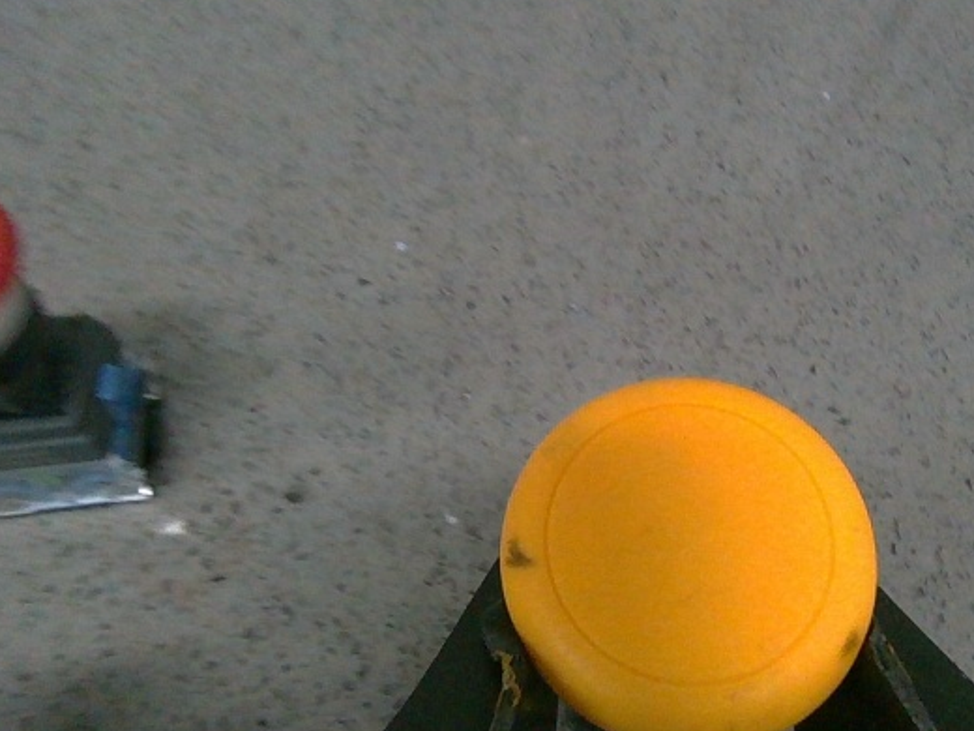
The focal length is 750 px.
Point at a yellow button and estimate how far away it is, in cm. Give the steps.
Pixel: (686, 559)
Endpoints: (593, 402), (789, 728)
Span in pixels = sqrt((789 - 593)^2 + (728 - 402)^2) = 380 px
Actual span: about 3.6 cm
Depth = focal length * actual span / span in pixels = 750 * 3.6 / 380 = 7.1 cm
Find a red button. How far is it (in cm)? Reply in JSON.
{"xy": [45, 420], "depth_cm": 13.9}
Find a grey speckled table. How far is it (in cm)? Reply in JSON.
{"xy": [738, 137], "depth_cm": 26.6}
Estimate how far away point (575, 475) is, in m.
0.076
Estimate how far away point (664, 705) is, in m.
0.065
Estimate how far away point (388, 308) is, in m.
0.206
